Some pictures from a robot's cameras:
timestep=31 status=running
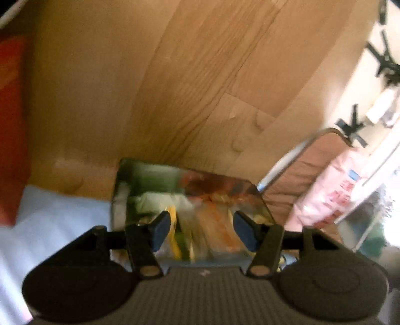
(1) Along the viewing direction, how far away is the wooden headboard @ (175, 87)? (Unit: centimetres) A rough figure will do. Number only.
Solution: 19
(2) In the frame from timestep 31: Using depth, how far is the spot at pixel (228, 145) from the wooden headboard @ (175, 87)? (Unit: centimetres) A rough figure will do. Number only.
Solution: 12
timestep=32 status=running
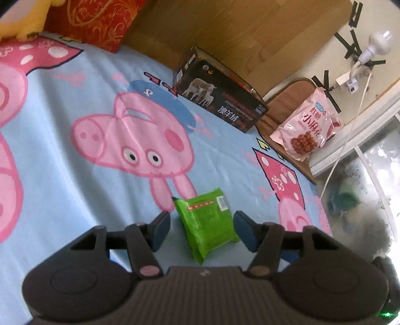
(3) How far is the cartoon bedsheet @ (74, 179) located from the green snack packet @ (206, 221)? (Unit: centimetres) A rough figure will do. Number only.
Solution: 12
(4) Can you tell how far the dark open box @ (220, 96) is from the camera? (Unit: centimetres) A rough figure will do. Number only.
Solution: 34
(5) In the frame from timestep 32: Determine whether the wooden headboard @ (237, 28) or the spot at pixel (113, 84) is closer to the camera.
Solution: spot at pixel (113, 84)
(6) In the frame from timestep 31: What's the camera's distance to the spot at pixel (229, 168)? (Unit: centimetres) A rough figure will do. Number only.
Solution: 32
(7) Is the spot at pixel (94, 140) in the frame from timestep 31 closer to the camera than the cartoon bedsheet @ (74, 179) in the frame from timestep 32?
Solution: nope
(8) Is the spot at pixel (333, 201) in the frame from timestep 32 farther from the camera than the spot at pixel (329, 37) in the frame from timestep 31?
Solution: yep
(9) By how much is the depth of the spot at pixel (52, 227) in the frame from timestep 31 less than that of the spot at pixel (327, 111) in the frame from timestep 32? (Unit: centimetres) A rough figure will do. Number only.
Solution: 29
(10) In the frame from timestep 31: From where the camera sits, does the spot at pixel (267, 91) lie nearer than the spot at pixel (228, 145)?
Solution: yep
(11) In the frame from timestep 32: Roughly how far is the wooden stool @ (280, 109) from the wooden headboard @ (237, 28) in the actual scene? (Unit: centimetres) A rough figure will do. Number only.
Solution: 29
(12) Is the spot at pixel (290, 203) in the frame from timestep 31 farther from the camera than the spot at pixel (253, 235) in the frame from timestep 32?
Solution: yep
